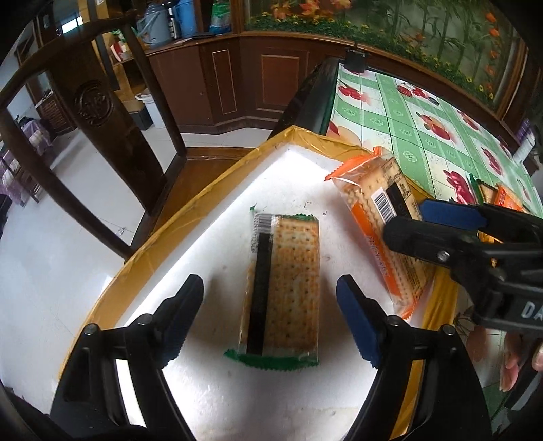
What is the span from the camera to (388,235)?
9.9 cm

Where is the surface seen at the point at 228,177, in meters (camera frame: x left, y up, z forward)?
(0.028, 0.032, 0.141)

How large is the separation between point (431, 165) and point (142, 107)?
1.882m

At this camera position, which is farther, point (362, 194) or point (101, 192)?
point (101, 192)

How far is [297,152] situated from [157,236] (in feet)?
0.469

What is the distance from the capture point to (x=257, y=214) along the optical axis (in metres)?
0.154

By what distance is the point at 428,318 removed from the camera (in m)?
0.107

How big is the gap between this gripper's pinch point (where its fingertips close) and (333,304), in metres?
0.049

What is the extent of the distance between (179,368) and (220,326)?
0.144ft

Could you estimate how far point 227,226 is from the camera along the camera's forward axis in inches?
6.00

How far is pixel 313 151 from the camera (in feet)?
0.595

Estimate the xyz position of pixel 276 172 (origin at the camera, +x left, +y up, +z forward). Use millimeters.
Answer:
(-6, 45, 180)

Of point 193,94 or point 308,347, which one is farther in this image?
point 193,94

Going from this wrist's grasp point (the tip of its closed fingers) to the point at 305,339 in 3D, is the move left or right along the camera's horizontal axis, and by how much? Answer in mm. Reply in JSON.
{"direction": "right", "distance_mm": 21}

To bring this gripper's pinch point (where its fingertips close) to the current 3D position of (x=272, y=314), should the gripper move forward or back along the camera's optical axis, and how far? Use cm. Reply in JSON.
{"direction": "back", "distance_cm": 2.0}

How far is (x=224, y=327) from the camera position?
12.0 centimetres

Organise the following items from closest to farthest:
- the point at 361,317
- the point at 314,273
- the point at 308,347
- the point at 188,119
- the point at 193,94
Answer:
the point at 361,317 < the point at 308,347 < the point at 314,273 < the point at 193,94 < the point at 188,119

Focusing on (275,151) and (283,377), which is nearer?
(283,377)

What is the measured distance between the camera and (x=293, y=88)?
1.061 m

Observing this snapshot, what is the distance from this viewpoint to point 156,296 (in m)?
0.123

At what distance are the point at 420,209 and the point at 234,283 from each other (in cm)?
15.1

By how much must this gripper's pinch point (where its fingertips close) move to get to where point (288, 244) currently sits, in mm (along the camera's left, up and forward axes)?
(-12, 22, 1)

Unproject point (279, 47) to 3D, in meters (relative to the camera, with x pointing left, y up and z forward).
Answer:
(-0.053, 0.971, 0.844)

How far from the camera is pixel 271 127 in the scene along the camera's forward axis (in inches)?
52.57

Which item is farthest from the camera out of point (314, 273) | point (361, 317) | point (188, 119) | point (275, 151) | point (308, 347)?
point (188, 119)

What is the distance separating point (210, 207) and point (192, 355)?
0.102 meters

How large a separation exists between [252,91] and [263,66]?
0.662 feet
